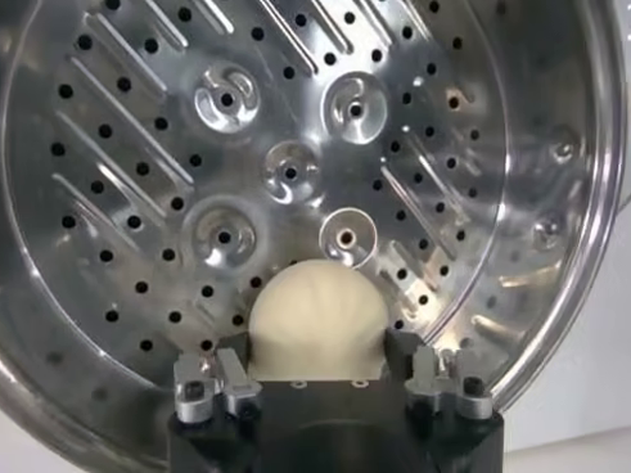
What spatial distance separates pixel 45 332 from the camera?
199 millimetres

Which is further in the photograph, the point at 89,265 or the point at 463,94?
the point at 463,94

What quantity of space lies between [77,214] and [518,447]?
1.839 feet

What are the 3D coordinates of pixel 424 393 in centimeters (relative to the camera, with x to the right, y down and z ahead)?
(3.9, 5.7, 15.3)

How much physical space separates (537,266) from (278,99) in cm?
17.0

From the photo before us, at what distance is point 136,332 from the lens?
23.1cm

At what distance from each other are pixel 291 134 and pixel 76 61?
0.363 ft

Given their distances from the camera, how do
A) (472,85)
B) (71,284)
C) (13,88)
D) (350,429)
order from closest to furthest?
(350,429), (13,88), (71,284), (472,85)

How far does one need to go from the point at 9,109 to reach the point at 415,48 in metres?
0.21

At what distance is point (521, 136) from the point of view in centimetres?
26.0

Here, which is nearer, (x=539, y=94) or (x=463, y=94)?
(x=539, y=94)

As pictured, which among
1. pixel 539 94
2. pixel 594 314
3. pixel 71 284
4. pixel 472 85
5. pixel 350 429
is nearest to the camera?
pixel 350 429

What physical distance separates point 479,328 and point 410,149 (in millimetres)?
116

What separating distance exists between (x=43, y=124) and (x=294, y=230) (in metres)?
0.14

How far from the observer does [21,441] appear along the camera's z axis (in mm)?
357

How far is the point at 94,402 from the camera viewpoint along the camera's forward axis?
8.07 inches

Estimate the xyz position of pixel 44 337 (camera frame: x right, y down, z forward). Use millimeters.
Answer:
(-131, 48, 196)

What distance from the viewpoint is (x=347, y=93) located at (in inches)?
9.44

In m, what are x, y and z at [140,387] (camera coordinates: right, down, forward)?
(-0.102, 0.088, 0.239)

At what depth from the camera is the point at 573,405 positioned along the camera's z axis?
21.34 inches

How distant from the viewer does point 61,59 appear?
0.644 ft

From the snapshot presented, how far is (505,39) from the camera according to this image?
241mm
